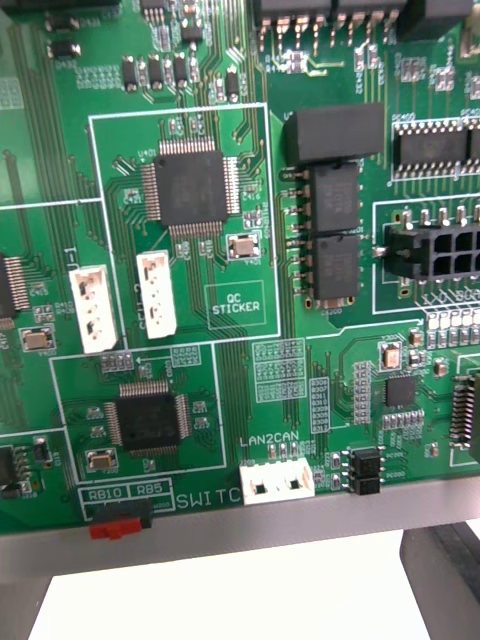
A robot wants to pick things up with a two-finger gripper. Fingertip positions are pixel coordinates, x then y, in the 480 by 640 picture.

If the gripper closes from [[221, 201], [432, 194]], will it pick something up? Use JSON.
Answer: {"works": false, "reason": "blocked"}

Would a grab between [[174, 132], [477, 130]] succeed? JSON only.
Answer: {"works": true}

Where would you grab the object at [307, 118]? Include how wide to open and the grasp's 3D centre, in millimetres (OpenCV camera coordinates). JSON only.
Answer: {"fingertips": [[201, 163], [453, 138]], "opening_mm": 37, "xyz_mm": [14, -24, 56]}

